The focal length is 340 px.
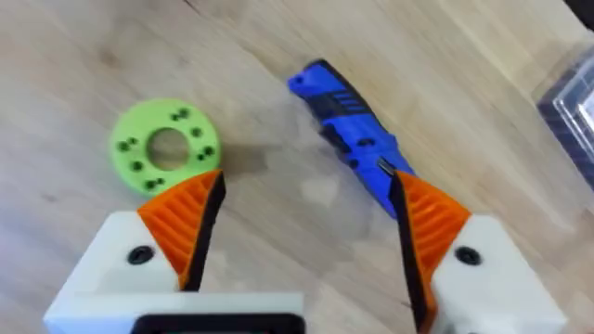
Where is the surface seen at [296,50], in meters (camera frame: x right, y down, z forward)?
(-0.004, -0.112, 0.340)

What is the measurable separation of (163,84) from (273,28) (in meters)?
0.12

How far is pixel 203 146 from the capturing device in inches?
11.87

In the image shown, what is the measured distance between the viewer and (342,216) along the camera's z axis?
361 millimetres

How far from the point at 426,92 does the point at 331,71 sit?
5.10 inches

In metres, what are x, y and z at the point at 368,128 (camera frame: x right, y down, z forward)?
(0.063, -0.032, 0.322)

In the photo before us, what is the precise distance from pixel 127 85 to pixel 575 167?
21.16 inches

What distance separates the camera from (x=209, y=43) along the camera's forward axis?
31.8cm

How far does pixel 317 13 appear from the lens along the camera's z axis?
1.127ft

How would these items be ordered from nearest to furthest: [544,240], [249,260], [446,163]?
[249,260] → [446,163] → [544,240]

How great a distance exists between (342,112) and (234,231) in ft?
0.51

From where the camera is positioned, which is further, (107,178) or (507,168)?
(507,168)

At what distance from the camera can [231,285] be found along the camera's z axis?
0.33 m

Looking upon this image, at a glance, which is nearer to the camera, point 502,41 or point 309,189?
point 309,189

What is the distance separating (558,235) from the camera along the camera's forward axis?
438 mm

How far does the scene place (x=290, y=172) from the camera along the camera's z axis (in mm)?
344

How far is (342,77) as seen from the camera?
322 millimetres

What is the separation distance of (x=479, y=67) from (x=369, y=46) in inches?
5.57

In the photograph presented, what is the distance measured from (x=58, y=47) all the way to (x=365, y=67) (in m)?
0.28

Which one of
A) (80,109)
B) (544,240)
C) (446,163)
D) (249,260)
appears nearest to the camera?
(80,109)

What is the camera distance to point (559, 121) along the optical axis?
1.374ft

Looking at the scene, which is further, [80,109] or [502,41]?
[502,41]

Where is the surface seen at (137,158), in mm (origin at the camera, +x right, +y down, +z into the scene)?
(-138, -3, 288)
